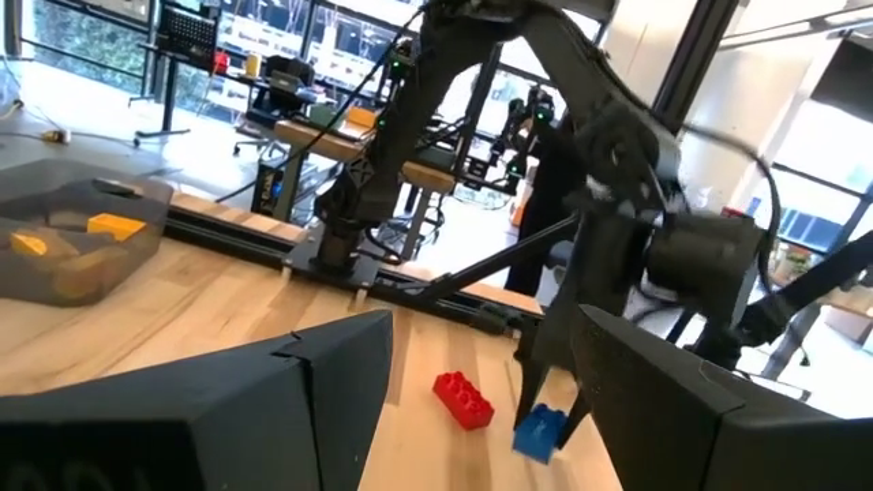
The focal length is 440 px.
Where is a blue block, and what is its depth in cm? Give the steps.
Position in the image: (538, 431)
Endpoints: (528, 455), (548, 407)
Apparent span = sqrt((548 - 528)^2 + (455 - 407)^2) = 52 px
Physical span: about 4.4 cm
Distance from the camera = focal length * physical span / apparent span = 440 * 4.4 / 52 = 37.2 cm
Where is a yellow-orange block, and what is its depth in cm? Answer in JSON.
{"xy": [104, 224], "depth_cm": 52.3}
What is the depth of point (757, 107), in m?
3.721
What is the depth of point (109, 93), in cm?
425.4
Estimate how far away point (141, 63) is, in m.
4.116
